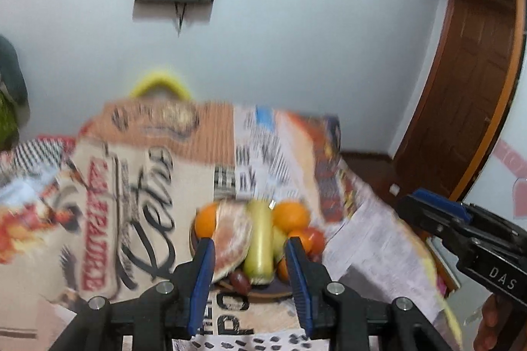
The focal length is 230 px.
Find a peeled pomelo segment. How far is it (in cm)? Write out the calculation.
Location: (233, 231)
Edges: (227, 274), (235, 202)
Size in the image = √((235 - 227)² + (274 - 202)²) = 72 px
Actual size ≈ 8.7 cm
Depth = focal length × actual size / size in the image = 230 × 8.7 / 72 = 27.8 cm
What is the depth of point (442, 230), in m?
0.11
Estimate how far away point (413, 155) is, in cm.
180.9
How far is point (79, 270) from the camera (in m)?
0.22
